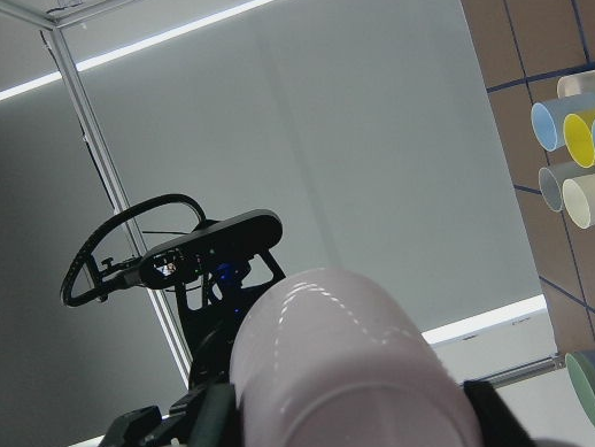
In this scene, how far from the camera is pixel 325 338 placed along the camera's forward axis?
13.0 centimetres

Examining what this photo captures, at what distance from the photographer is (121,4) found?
1.277 metres

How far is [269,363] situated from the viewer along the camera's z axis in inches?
5.40

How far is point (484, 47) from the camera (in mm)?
1158

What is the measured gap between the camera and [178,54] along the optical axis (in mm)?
2091

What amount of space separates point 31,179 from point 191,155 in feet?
2.252

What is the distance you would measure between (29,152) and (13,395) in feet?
3.673

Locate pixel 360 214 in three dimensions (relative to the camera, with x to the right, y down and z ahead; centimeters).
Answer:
(25.6, -3.8, 217.8)

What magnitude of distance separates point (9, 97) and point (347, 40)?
54.10 inches

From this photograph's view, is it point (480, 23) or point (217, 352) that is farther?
point (480, 23)

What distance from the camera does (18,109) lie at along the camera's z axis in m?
2.186

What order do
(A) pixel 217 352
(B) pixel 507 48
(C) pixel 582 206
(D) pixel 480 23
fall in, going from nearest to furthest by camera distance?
1. (A) pixel 217 352
2. (C) pixel 582 206
3. (B) pixel 507 48
4. (D) pixel 480 23

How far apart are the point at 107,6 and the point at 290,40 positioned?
0.907 m

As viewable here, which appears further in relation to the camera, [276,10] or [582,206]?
[276,10]

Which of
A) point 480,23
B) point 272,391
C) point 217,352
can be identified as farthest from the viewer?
point 480,23

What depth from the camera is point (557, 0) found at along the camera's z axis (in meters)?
0.800

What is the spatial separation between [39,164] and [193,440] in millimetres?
2368

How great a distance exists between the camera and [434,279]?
221.3cm

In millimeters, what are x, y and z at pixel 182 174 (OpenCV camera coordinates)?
(-471, -202, 2192)

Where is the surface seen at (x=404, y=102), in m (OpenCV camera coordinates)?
(0.420, -0.472, 2.073)

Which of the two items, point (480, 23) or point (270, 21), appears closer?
point (480, 23)

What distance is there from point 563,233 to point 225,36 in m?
1.484

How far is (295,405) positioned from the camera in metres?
0.117
